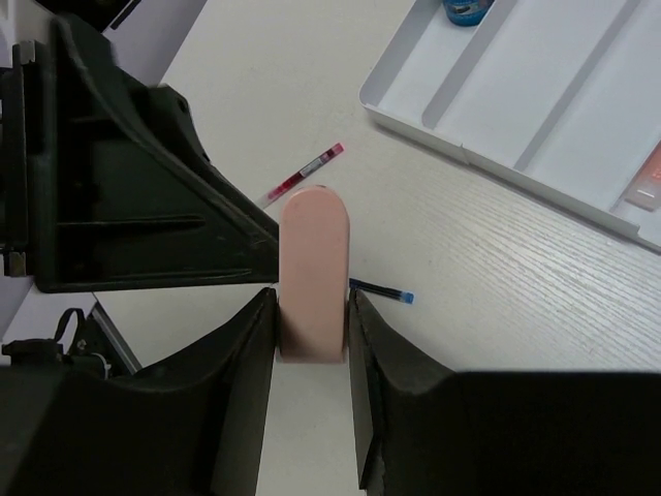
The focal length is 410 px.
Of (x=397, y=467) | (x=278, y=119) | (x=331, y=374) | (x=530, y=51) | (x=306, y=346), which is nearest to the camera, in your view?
(x=397, y=467)

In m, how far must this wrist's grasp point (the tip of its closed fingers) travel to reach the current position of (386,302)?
0.270

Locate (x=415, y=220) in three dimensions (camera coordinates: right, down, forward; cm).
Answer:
(8.7, -3.4, 41.4)

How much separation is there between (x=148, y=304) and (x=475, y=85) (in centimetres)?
51.3

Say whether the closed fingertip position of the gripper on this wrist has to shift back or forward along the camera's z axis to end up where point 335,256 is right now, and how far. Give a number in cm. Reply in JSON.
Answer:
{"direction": "back", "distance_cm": 2.0}

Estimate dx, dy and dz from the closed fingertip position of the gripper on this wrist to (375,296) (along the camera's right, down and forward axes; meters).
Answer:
(0.052, 0.026, 0.268)

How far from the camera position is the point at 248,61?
1.945 ft

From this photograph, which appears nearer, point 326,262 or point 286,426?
point 286,426

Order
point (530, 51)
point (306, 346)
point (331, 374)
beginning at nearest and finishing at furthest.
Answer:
point (331, 374), point (306, 346), point (530, 51)

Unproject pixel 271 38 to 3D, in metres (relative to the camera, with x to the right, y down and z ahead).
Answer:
(-0.086, -0.310, 0.579)

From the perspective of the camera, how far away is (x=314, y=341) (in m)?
0.129

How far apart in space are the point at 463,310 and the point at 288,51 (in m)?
0.420

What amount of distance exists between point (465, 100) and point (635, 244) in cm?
20.3

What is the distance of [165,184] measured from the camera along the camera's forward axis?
143 millimetres

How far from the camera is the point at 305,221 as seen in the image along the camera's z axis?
5.03 inches

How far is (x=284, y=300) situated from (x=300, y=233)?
22mm

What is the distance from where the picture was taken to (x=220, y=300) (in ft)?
1.710

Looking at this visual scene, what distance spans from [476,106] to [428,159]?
0.069 metres

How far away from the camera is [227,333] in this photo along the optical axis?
0.322 feet

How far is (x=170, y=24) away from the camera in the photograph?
2.264 ft

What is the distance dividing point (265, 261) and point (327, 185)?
346 mm

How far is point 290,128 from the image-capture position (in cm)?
52.4

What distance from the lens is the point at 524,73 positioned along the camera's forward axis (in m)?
0.386

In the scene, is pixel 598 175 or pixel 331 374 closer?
pixel 331 374

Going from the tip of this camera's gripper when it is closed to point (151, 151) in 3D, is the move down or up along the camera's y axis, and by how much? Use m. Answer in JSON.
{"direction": "up", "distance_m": 0.053}

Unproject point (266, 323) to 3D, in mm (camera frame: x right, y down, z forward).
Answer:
(-18, 19, 112)

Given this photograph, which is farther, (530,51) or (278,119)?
(278,119)
